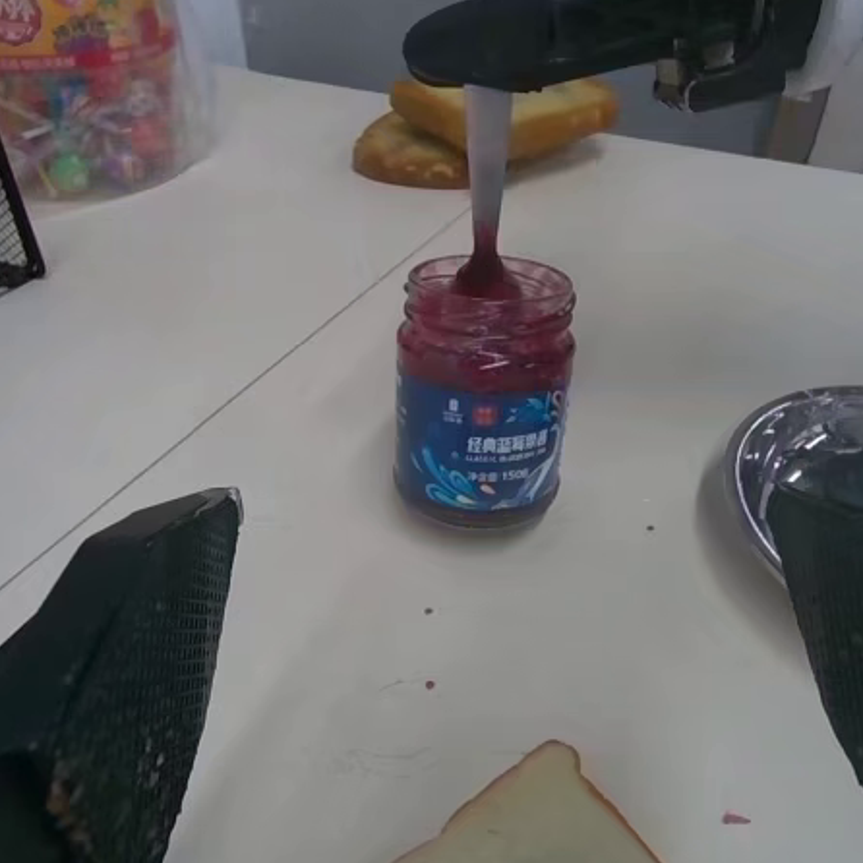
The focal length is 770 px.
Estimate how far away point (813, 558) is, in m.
0.091
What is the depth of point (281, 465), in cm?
28.9
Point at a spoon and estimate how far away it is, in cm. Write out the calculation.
Pixel: (480, 186)
Endpoints: (483, 88), (483, 297)
Size in the image = 297 − 88 = 209 px
True size ≈ 5.8 cm
Depth = focal length × true size / size in the image = 770 × 5.8 / 209 = 21.4 cm
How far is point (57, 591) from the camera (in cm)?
7.0
